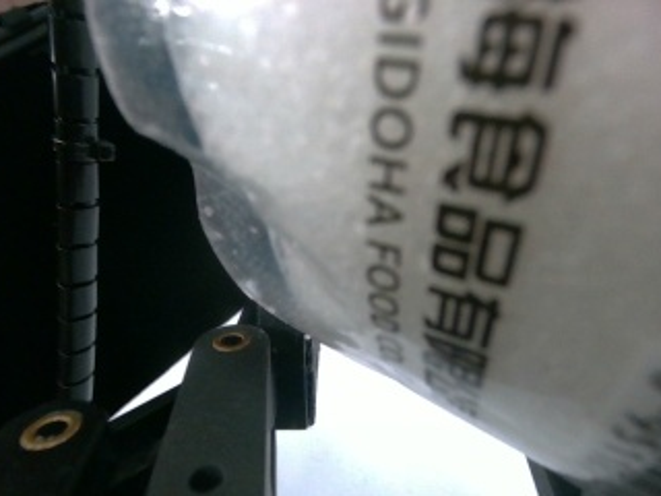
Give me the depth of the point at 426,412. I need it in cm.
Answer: 26.5 centimeters
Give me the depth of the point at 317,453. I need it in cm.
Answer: 28.1 centimeters
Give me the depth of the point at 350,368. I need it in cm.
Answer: 32.1 centimeters
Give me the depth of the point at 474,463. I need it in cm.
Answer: 23.0 centimeters
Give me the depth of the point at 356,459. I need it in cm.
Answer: 26.4 centimeters
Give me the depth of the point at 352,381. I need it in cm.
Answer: 31.1 centimeters
